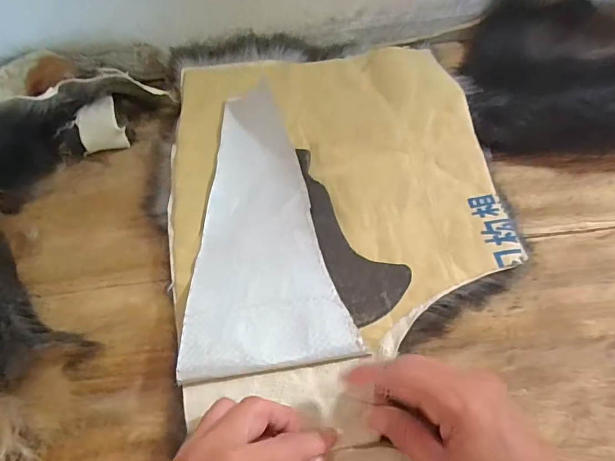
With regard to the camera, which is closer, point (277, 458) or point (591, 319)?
point (277, 458)

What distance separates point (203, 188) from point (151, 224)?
0.053 metres

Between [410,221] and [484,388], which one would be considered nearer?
[484,388]

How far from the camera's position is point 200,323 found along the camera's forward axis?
311 mm

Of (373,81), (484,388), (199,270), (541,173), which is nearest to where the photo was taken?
(484,388)

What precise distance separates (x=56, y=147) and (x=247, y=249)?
0.810 feet

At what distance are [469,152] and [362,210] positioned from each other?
109 millimetres

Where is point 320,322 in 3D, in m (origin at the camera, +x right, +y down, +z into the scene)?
(0.009, 0.064, 0.310)

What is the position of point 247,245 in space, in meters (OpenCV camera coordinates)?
(-0.048, 0.012, 0.356)

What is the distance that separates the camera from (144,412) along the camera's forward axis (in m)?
0.300

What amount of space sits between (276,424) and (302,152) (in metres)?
0.225

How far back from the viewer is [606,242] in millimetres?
348

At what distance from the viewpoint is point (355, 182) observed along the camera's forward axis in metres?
0.390

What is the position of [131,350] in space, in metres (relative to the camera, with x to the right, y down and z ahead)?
(-0.131, 0.089, 0.328)

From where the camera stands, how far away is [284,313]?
0.317m

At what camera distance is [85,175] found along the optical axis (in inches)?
17.11

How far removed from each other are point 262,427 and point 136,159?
29.8 cm

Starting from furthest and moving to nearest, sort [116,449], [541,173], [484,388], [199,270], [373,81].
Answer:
1. [373,81]
2. [541,173]
3. [199,270]
4. [116,449]
5. [484,388]

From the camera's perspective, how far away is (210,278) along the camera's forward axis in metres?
0.338

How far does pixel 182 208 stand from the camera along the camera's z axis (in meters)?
0.379

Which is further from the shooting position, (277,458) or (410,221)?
(410,221)

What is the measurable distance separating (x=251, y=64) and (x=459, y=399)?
0.392 meters

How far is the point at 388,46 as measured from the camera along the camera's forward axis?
47.2 centimetres
